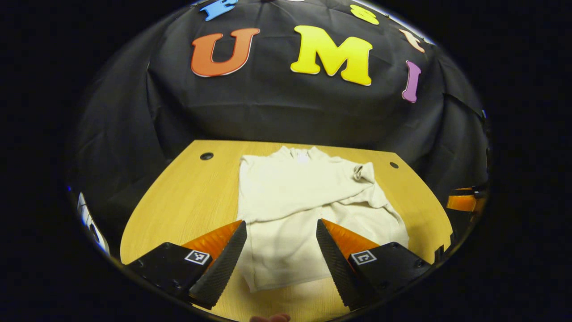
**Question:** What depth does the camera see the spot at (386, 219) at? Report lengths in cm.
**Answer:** I'd say 24.2 centimetres.

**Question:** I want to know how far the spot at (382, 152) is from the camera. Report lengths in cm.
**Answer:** About 61.4 centimetres from the camera.

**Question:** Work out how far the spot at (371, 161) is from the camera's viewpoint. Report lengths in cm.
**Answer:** The depth is 51.5 centimetres.

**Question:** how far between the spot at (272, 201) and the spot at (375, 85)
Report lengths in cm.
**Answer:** My estimate is 68.7 centimetres.

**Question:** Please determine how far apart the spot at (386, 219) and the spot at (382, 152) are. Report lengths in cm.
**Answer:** I get 50.8 centimetres.

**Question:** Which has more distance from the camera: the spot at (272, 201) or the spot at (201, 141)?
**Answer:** The spot at (201, 141), by depth.

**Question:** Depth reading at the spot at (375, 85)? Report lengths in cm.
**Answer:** 46.2 centimetres from the camera.

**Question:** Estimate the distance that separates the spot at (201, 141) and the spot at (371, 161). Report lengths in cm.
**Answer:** My estimate is 75.1 centimetres.

